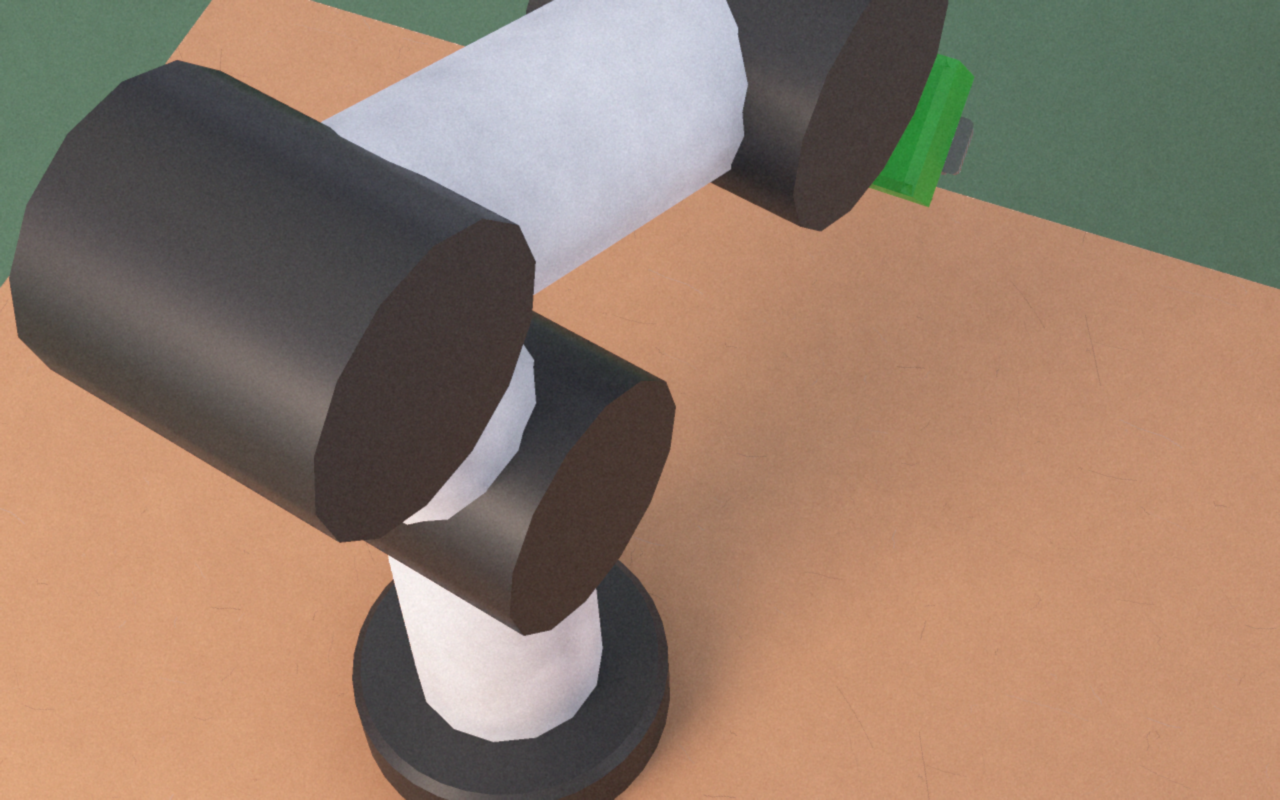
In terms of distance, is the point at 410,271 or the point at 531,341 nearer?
the point at 410,271

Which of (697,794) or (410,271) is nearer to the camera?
(410,271)

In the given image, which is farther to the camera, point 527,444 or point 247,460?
point 527,444

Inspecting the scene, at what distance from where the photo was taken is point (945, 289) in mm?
1066

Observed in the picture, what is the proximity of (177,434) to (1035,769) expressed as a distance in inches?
17.60

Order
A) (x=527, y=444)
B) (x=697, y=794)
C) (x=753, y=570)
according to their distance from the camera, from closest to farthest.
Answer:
(x=527, y=444) < (x=697, y=794) < (x=753, y=570)

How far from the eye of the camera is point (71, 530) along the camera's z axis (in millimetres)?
1007

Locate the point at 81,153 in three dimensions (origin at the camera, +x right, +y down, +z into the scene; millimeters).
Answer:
(-151, -66, 605)

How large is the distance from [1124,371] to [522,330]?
0.46 meters

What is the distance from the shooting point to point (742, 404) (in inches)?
40.65

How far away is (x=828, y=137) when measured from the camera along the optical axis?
2.387 ft

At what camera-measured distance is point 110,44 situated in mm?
2042

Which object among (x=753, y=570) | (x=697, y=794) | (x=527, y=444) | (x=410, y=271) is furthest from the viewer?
(x=753, y=570)

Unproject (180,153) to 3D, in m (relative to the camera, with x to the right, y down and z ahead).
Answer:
(-0.123, -0.066, 0.602)

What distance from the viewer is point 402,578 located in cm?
82.3

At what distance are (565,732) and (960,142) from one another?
29.2 cm

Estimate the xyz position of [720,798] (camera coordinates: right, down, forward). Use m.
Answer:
(0.033, 0.164, 0.922)

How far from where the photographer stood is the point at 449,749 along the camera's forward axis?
90.0cm

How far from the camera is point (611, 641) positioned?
3.036ft

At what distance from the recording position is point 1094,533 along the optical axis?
986mm

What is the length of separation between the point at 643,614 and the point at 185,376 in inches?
14.68

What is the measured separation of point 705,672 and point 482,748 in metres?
0.11

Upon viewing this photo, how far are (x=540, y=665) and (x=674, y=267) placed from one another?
0.28 meters
